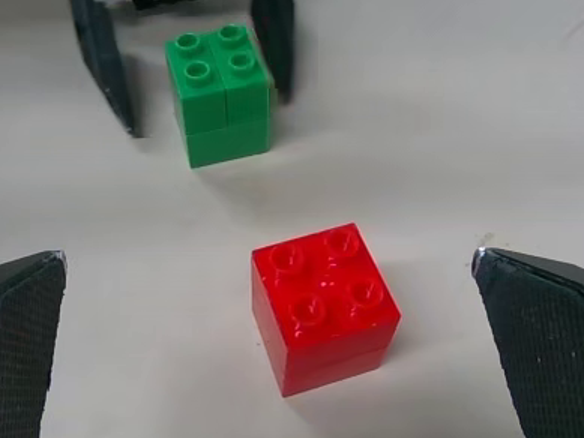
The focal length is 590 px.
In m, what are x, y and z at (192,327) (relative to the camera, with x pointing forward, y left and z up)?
(0.185, 0.031, -0.034)

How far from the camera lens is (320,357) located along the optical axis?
157 mm

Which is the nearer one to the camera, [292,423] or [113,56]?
[292,423]

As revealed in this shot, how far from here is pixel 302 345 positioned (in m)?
0.149

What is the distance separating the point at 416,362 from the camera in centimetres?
18.1

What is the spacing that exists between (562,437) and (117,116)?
18.7 centimetres

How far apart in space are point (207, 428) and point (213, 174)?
0.092 m

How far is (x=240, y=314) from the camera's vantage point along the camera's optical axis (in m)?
0.189

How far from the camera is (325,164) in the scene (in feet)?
0.740

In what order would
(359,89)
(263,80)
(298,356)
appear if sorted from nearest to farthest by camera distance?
(298,356) < (263,80) < (359,89)

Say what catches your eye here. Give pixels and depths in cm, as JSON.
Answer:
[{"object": "red cube", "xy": [325, 306], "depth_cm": 15.1}]

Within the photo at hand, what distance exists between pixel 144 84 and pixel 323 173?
0.085 meters

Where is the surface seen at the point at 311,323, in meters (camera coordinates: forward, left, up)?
(0.148, -0.004, -0.026)

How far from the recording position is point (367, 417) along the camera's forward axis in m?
0.171

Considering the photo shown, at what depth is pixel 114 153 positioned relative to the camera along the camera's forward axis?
0.222 meters

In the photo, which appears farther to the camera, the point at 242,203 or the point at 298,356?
the point at 242,203

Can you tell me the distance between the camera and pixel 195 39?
20.0 cm

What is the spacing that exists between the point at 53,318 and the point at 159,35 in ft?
0.654
